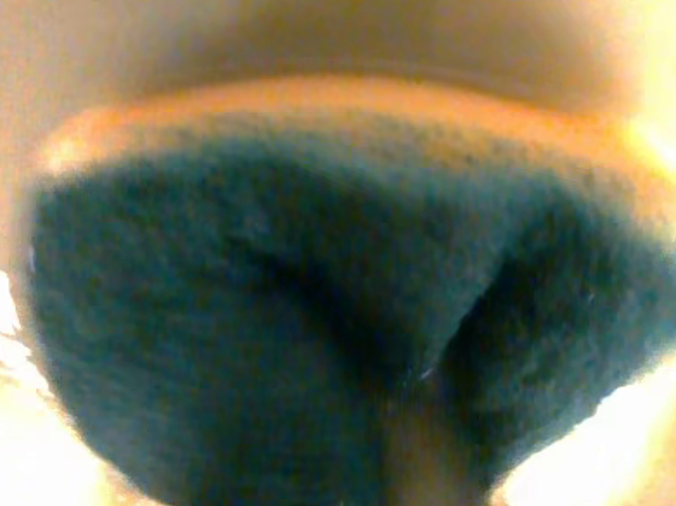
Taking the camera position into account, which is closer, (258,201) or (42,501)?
(258,201)

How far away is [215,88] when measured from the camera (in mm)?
72

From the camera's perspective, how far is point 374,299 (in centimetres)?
7.6

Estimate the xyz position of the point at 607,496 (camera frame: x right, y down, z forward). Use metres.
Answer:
(0.052, 0.047, 0.104)

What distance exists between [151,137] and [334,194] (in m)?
0.024

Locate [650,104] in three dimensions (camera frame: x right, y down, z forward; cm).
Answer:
(4.4, -2.1, 7.6)

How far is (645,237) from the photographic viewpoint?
0.258 ft

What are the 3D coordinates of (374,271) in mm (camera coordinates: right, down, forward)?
(5, 3, 75)

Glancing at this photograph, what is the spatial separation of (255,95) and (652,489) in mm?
102

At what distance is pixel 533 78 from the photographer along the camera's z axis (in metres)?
0.074

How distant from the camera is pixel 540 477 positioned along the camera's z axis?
10.1 cm

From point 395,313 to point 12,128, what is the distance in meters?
0.054

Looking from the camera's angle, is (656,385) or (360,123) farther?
(656,385)

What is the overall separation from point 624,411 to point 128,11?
98mm

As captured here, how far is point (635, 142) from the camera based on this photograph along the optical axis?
0.077 metres

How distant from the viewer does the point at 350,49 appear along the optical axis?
0.071 meters

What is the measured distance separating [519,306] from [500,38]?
37 mm

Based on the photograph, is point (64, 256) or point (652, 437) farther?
point (652, 437)

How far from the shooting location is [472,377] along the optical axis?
0.082 metres

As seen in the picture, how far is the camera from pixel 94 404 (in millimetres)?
88

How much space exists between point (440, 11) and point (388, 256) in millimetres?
32
